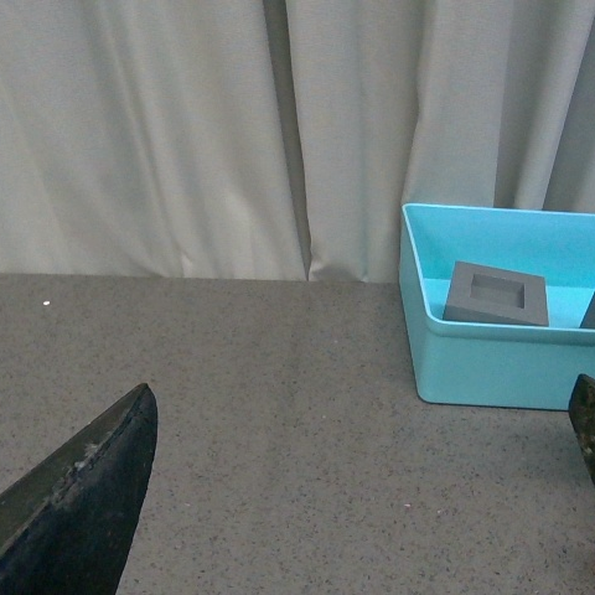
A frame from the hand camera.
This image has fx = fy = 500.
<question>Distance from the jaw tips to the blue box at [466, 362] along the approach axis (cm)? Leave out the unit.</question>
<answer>26.6</answer>
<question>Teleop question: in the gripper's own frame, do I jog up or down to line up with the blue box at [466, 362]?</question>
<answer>down</answer>
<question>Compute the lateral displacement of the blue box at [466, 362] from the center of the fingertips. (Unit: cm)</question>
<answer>12.5 right</answer>
